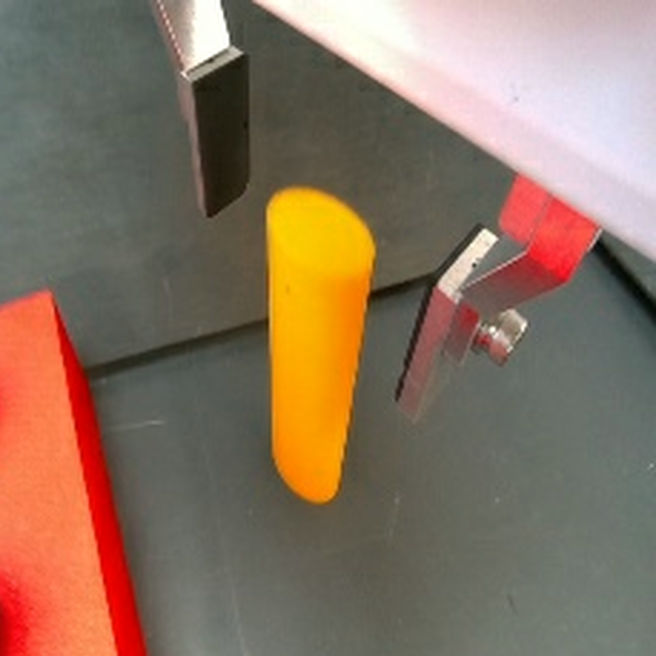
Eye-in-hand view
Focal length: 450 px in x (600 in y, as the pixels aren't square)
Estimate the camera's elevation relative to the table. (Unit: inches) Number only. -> 7.1
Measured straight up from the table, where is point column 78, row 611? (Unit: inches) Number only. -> 1.9
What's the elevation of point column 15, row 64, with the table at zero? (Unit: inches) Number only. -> 3.5
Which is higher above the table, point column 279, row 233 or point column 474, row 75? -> point column 474, row 75
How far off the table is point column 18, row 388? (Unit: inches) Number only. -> 1.9
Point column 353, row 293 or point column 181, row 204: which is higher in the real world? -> point column 353, row 293
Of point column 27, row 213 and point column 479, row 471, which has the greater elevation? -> point column 27, row 213
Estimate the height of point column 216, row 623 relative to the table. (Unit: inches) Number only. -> 0.0
